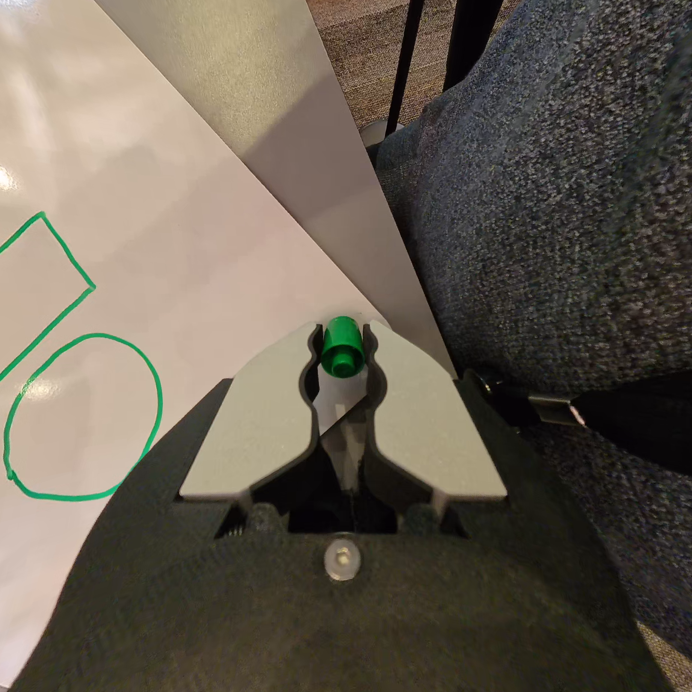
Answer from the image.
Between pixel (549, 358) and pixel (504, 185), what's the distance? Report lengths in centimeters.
5.9 centimeters

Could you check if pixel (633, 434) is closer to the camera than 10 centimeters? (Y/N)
Y

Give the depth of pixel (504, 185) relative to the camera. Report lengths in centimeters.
10.2 centimeters

